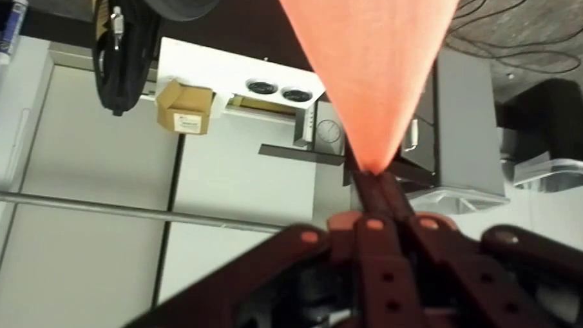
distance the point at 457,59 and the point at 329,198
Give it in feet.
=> 3.3
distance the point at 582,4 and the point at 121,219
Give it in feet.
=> 7.8
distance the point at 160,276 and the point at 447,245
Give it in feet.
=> 7.6
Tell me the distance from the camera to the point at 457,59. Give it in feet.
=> 8.2
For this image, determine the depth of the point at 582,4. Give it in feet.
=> 6.9
